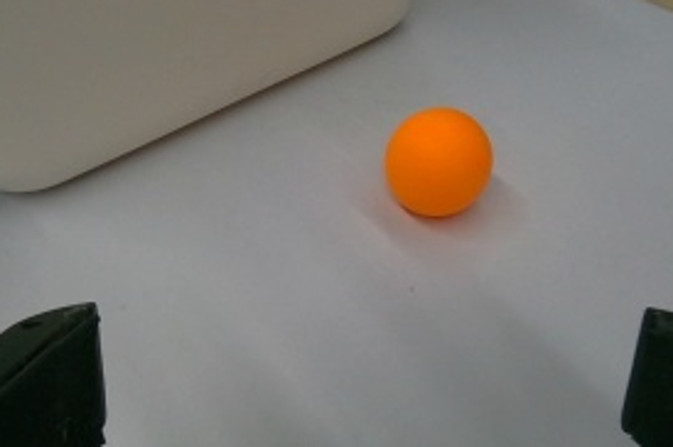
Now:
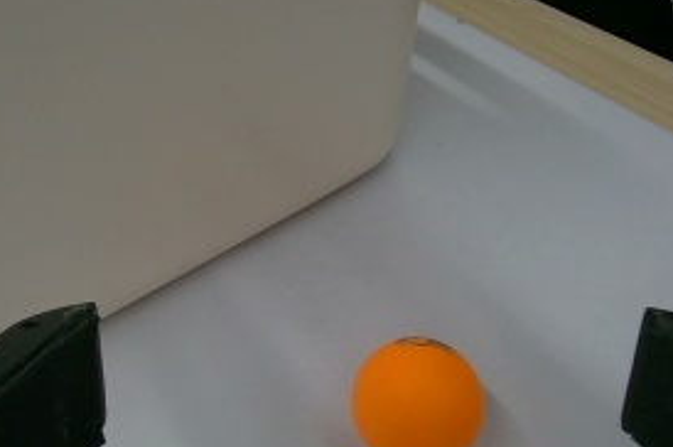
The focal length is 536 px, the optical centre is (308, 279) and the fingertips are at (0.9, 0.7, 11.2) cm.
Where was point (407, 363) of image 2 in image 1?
[435, 123]
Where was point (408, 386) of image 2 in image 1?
[437, 137]
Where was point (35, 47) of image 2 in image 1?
out of view
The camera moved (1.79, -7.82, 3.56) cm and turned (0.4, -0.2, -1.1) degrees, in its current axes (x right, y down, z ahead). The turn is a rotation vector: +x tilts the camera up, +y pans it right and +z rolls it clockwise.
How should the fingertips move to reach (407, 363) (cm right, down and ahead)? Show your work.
In image 1: (435, 123)
Lens distortion: small
Without the rotation = (435, 123) rotated by (-0.4, 0.2, 1.1) degrees = (440, 129)
Disparity in y = 129 - 363 = -234 px
Pixels from centre = 129 - 279 = -150 px
Depth = (focal length × move down - pixels from centre × move ahead) / disparity = (536 × (-7.82) - (-150) × 3.56) / (-234) = (-4191.52 - (-534)) / (-234) = -3657.52 / (-234) = 15.6 cm
Right of the camera = (x - centre x) × depth / focal length = (407 - 308) × 15.6 / 536 = 2.9 cm
Down from the camera = (y - centre y) × depth / focal length = (363 - 279) × 15.6 / 536 = 2.4 cm
From the fingertips = (right, down, depth) - fingertips = (2.9, 2.4, 15.6) - (0.9, 0.7, 11.2) = (2.0, 1.7, 4.4) cm
Would closing now pinch that exact spot? no
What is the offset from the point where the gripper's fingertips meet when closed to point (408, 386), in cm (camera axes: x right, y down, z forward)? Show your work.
In image 1: (437, 137)
Lens distortion: small
Without the rotation = (437, 137) rotated by (-0.4, 0.2, 1.1) degrees = (441, 143)
Disparity in y = 143 - 386 = -243 px
Pixels from centre = 143 - 279 = -136 px
Depth = (focal length × move down - pixels from centre × move ahead) / disparity = (536 × (-7.82) - (-136) × 3.56) / (-243) = (-4191.52 - (-484.16)) / (-243) = -3707.36 / (-243) = 15.3 cm
Right of the camera = (x - centre x) × depth / focal length = (408 - 308) × 15.3 / 536 = 2.9 cm
Down from the camera = (y - centre y) × depth / focal length = (386 - 279) × 15.3 / 536 = 3.1 cm
From the fingertips = (right, down, depth) - fingertips = (2.9, 3.1, 15.3) - (0.9, 0.7, 11.2) = (2.0, 2.4, 4.1) cm
Would closing now pinch that exact spot? no
